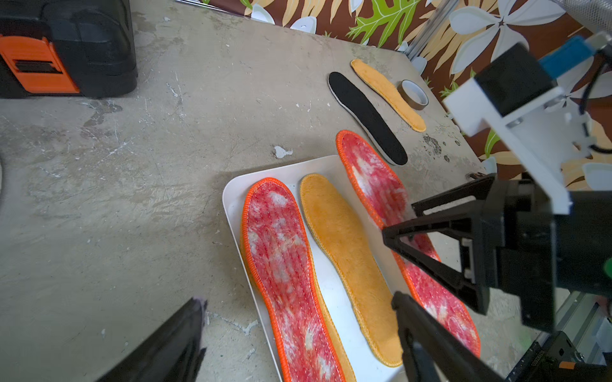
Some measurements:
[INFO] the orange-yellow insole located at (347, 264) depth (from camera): 266 mm
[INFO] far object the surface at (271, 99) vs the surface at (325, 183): the surface at (271, 99)
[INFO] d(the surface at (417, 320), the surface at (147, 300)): 221 mm
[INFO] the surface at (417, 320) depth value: 79 mm
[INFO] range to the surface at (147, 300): 193 mm
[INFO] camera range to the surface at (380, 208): 206 mm
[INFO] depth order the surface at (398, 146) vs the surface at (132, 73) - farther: the surface at (398, 146)
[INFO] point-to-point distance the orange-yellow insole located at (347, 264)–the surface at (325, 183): 108 mm
